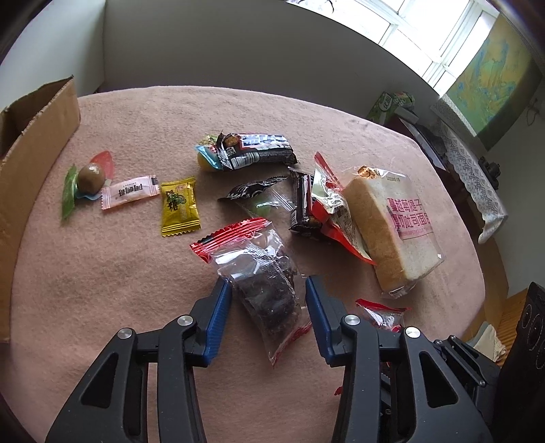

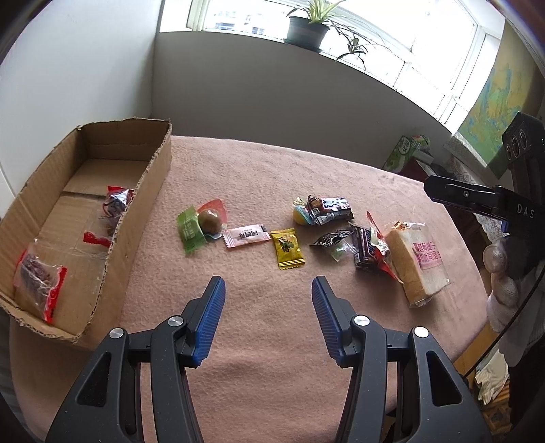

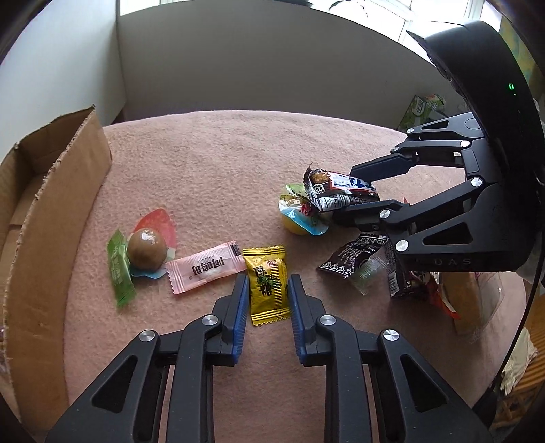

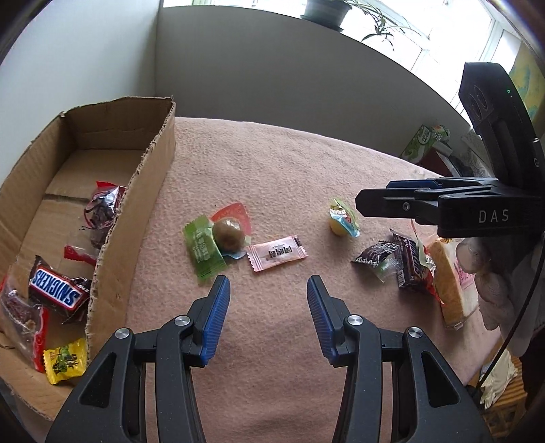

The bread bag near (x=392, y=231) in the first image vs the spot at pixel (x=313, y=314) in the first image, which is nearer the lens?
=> The spot at pixel (x=313, y=314) in the first image.
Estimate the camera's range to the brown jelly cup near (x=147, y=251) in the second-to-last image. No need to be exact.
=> 0.11 m.
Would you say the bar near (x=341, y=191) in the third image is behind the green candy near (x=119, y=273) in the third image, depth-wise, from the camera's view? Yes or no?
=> Yes.
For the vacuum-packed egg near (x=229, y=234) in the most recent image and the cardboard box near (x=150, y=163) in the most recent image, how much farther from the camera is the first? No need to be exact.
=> 0.03 m.
